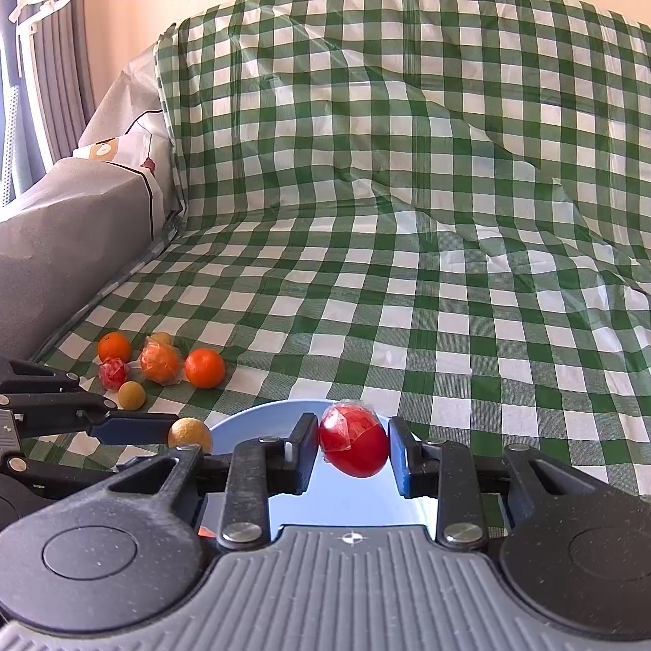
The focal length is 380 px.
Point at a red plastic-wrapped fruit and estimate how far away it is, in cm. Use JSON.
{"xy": [353, 441], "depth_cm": 12.6}
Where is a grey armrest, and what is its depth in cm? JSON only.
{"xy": [47, 240], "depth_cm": 32.1}
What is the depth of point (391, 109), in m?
0.483
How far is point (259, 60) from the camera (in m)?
0.471
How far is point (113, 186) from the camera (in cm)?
40.4
